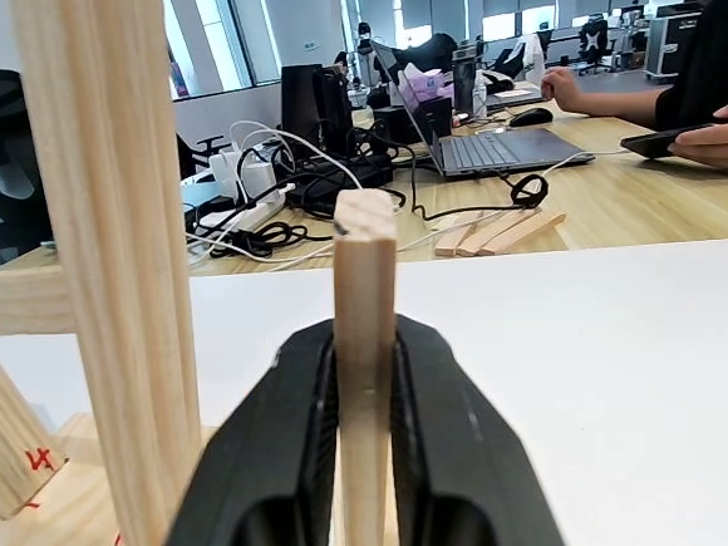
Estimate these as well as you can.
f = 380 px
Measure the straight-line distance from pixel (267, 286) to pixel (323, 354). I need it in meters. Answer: Approximately 0.350 meters.
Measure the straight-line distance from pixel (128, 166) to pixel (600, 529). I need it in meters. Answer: Approximately 0.223 meters.
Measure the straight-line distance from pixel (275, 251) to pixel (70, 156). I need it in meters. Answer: Approximately 0.428 meters.
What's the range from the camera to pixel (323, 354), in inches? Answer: Approximately 3.1 inches.
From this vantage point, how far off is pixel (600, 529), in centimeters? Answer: Approximately 15.7 centimeters.
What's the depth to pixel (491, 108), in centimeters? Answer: Approximately 138.4 centimeters.
